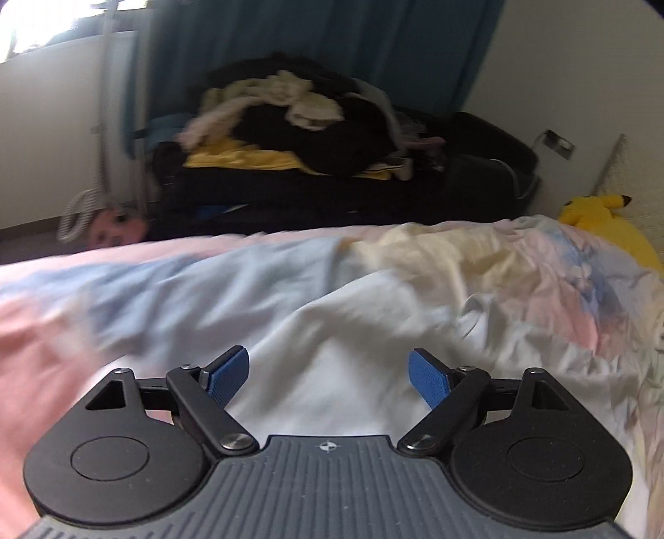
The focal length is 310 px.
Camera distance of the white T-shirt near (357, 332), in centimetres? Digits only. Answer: 23.9
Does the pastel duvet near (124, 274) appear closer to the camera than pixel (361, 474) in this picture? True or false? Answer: False
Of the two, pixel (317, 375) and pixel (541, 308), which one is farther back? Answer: pixel (541, 308)
